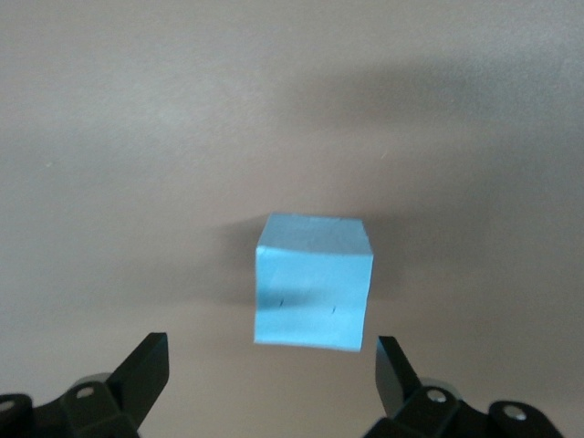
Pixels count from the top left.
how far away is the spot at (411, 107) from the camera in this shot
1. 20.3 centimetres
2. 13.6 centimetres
1.

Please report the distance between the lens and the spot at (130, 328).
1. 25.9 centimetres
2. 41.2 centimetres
1.

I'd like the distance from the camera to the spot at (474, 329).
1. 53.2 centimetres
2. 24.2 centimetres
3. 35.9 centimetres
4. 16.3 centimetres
2.

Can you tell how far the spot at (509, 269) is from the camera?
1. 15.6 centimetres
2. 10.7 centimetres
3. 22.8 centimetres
3.

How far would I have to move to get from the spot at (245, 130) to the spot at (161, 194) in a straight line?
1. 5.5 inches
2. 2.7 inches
2.

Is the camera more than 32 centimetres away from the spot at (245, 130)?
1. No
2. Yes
1.

